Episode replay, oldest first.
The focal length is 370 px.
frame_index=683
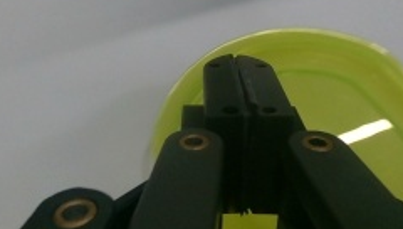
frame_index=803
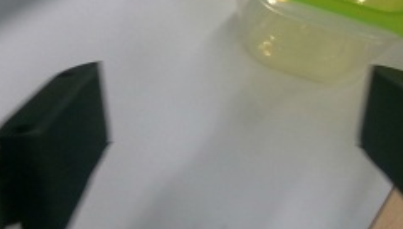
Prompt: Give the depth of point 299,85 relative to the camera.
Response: 0.184 m

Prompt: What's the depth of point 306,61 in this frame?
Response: 0.191 m

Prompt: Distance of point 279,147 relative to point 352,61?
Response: 0.069 m

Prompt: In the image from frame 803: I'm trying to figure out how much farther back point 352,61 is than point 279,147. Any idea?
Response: 0.027 m

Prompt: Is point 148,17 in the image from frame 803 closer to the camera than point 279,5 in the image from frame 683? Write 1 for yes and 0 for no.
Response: 1

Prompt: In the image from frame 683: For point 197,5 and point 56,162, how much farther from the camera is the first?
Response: 0.062 m

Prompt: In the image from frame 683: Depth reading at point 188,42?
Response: 0.228 m

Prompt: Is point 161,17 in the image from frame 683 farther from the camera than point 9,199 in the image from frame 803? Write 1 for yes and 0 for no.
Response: 1

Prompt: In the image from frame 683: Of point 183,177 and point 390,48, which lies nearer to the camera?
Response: point 183,177

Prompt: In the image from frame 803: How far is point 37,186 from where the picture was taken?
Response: 0.074 m

